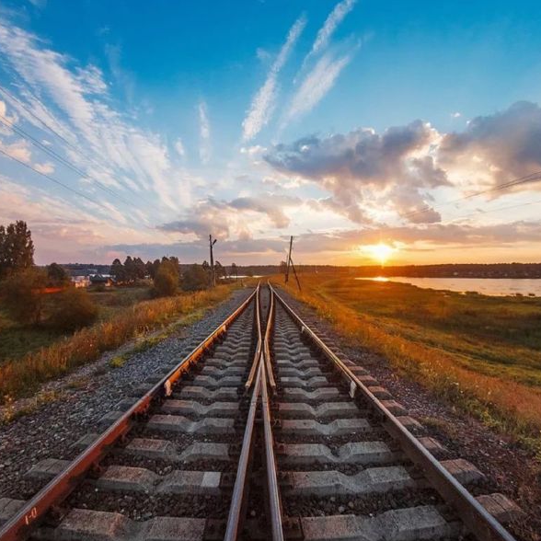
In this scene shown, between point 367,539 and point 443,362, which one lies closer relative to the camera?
point 367,539

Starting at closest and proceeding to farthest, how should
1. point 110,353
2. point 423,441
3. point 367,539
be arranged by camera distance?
point 367,539 → point 423,441 → point 110,353

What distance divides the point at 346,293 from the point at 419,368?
43536mm

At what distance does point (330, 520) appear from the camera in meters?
2.43

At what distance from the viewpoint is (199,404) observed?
14.9 ft

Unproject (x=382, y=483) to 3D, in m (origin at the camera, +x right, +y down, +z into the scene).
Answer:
(1.07, 2.04, 2.87)

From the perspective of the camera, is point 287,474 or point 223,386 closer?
point 287,474

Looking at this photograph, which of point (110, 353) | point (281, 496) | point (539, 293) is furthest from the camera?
point (539, 293)

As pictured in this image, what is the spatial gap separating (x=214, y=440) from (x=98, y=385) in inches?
134

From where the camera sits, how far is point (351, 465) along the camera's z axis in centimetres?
322

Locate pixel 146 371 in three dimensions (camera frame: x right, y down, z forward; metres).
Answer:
(-2.63, 2.17, 6.41)

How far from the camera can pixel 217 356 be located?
7139 millimetres

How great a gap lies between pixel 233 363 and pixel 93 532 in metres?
4.27

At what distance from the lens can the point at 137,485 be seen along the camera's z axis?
112 inches

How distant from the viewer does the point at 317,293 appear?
3955 cm

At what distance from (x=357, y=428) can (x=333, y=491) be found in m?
1.23

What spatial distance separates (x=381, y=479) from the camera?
291 cm

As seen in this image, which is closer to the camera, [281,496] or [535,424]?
[281,496]

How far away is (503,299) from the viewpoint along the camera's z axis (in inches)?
1609

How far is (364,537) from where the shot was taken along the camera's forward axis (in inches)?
90.5

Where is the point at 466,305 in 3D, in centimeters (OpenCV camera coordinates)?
(2238, 415, 3412)

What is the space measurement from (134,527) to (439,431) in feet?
12.2

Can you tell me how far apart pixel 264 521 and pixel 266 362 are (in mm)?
3621
